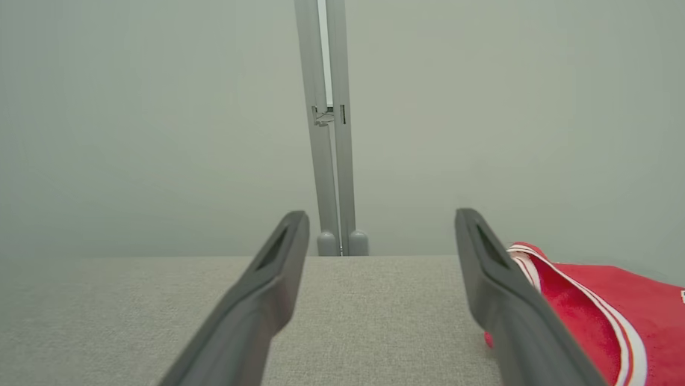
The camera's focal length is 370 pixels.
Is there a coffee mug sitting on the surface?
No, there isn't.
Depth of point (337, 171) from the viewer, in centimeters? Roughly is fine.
72 centimetres
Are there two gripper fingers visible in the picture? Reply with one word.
Yes
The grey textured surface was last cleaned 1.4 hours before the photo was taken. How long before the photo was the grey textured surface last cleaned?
1.4 hours
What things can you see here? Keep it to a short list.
Gripper fingers, red and white fabric item, grey surface, pale panels, metal posts
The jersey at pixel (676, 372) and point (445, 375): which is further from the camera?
point (445, 375)
